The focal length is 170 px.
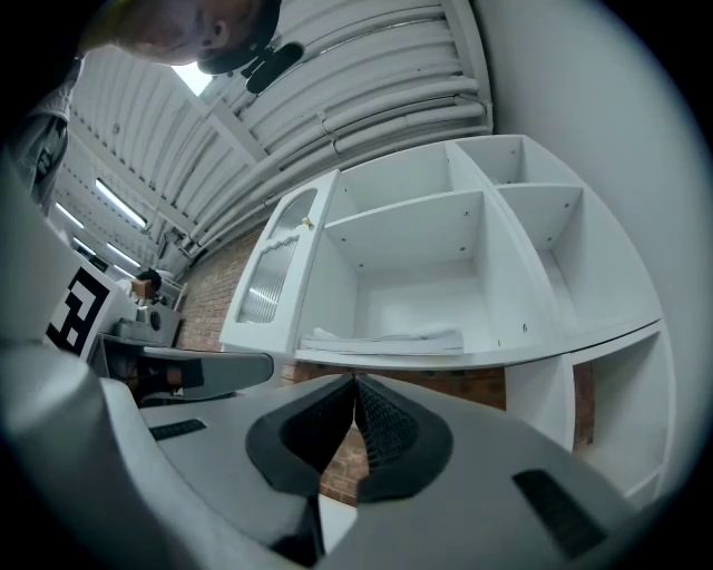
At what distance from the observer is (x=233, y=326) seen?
0.377 meters

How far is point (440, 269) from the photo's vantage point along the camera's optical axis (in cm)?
48.2

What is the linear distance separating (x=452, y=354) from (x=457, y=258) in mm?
391

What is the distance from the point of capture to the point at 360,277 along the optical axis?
0.592 meters

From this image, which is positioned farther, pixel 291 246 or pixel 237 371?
pixel 291 246

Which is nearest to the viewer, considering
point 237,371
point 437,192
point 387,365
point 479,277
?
point 237,371

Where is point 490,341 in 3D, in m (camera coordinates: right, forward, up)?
(0.335, 0.342, -0.128)

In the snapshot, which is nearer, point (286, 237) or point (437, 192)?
point (286, 237)

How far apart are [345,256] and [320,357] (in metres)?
0.330

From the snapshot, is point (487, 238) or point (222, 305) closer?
point (487, 238)

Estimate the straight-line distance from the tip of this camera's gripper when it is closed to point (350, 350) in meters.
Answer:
0.133

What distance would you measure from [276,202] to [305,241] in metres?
1.292

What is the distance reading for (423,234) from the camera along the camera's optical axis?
39.9 cm

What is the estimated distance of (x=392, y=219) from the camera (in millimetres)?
372

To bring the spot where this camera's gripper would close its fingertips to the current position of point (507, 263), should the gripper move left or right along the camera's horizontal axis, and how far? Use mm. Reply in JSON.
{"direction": "right", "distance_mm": 279}

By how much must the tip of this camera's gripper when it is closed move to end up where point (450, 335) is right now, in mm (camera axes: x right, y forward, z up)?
(117, 71, -1)

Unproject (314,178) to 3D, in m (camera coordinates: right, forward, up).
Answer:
(-0.316, 1.121, 0.848)

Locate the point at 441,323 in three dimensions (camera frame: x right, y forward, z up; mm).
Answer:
(229, 417, -90)

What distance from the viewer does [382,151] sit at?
3.036ft

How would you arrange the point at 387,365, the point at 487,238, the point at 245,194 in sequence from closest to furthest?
the point at 387,365, the point at 487,238, the point at 245,194

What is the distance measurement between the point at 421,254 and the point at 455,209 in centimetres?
16.7

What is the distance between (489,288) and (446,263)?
0.552 ft

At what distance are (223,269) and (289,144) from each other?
1333mm

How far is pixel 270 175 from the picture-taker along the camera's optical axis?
1.162m

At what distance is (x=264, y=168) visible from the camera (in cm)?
102.4

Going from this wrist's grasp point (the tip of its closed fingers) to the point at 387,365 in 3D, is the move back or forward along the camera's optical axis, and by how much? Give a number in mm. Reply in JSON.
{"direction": "forward", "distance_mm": 99}

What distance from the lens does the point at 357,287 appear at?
1.882ft
